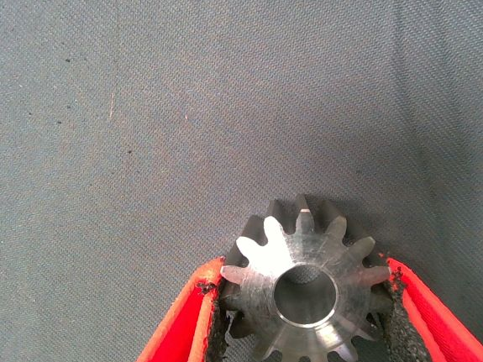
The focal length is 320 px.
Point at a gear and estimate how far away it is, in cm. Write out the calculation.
Location: (303, 295)
Opposite edges: (255, 347), (356, 228)
Size in the image = sqrt((356 - 255)**2 + (347 - 228)**2) = 156 px
True size ~ 3.9 cm
Depth = focal length * true size / size in the image = 320 * 3.9 / 156 = 8.0 cm
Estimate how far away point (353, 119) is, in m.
0.097
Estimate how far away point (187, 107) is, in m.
0.100
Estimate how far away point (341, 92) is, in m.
0.097
